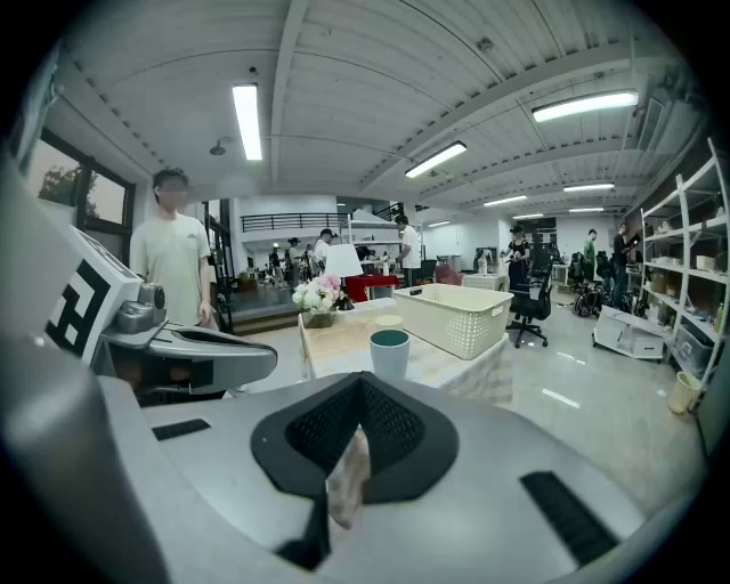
**depth from camera for the surface at <251, 177>
Answer in millimeters.**
2620mm.

**What's the camera's distance to the surface at <478, 367>? Answer in millimeters.**
393mm.

**Please tell me the depth of the surface at <364, 346> as seen from the camera. Answer in millimeters.**
536mm.

